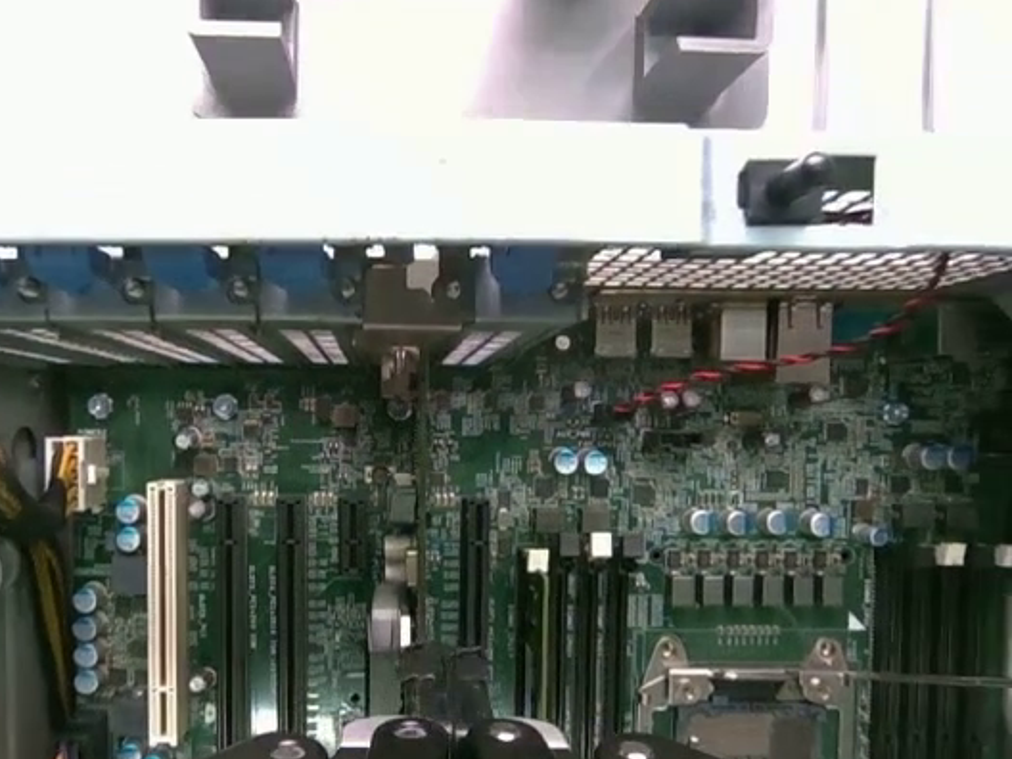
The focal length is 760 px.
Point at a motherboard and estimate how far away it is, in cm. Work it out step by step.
Pixel: (658, 566)
Endpoints: (76, 542), (947, 570)
Apparent size = √((947 - 76)² + (570 - 542)²) = 871 px
Physical size ≈ 29.8 cm
Distance from the camera = focal length × physical size / apparent size = 760 × 29.8 / 871 = 26.0 cm
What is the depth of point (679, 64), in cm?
24.1
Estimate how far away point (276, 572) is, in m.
0.254
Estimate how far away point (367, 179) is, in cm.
10.3
